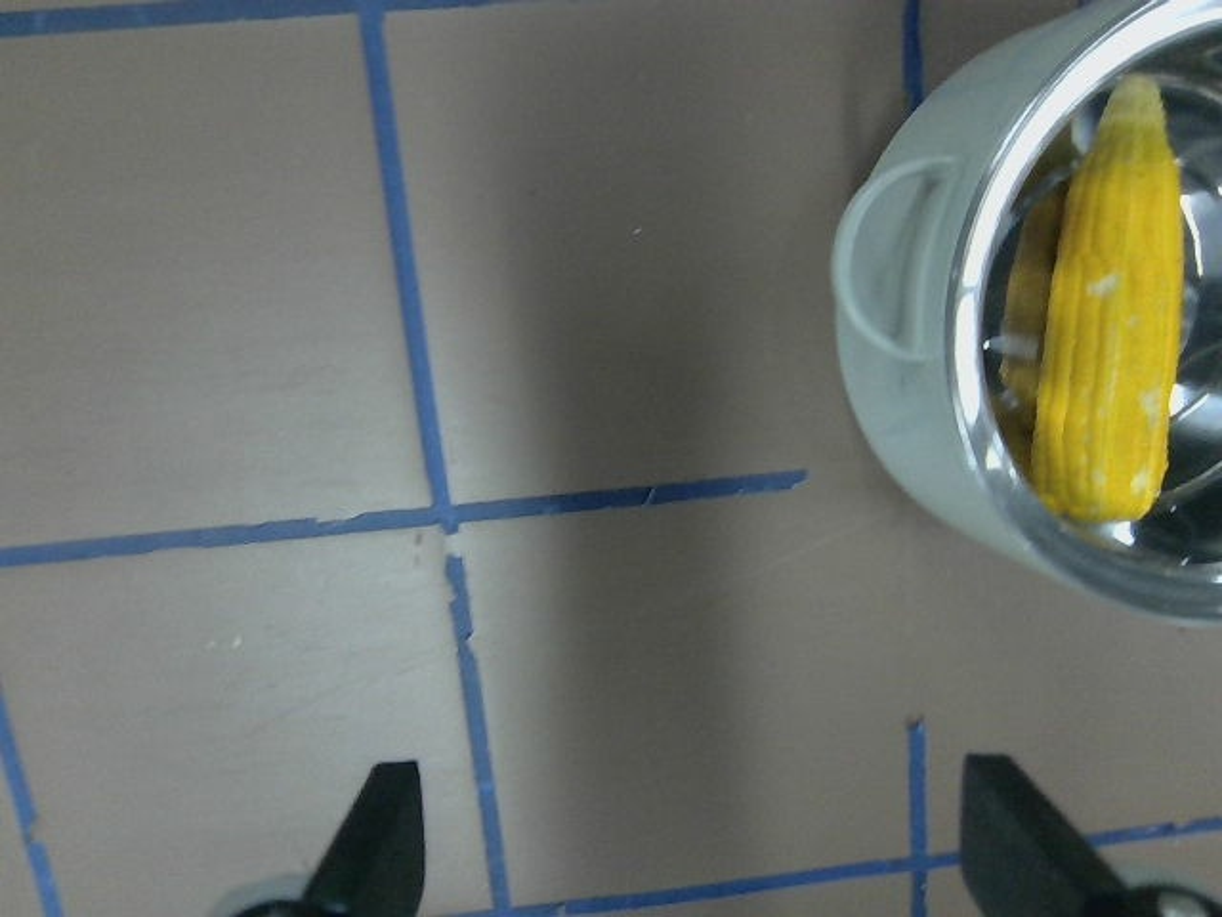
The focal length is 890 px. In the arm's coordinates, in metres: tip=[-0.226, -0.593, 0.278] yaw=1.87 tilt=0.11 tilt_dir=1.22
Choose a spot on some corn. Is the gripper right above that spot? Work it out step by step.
Corn: pixel (1117, 276)
Spot straight below the gripper: (595, 475)
Offset right in the picture ≈ 0.203 m
Offset up in the picture ≈ 0.090 m
Picture right, in the arm's axes = (cos(yaw), sin(yaw)) = (cos(1.87), sin(1.87)) = (-0.295, 0.956)
Picture up, in the arm's axes = (-sin(yaw), cos(yaw)) = (-0.956, -0.295)
Move = offset right × picture right + offset up × picture up = 0.203 × (-0.295, 0.956) + 0.090 × (-0.956, -0.295) = (-0.146, 0.168) m
New position = tip + move = (-0.226, -0.593) + (-0.146, 0.168) = (-0.372, -0.425) m
Distance to move = √((-0.146)² + 0.168²) = 0.223 m
Lined up (within 0.02 m)? 0.223 ≥ 0.02, so no
